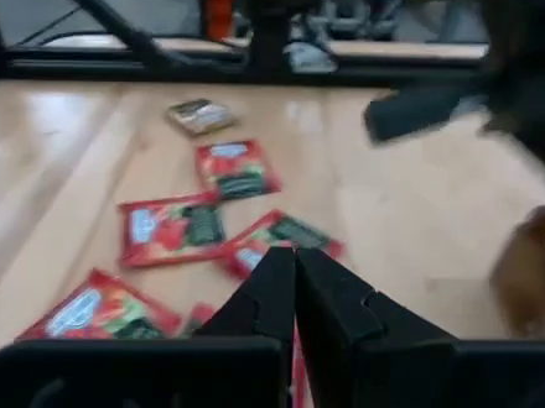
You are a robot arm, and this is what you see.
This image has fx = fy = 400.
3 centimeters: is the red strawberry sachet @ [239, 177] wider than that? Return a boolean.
True

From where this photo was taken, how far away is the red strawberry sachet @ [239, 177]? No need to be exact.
14 inches

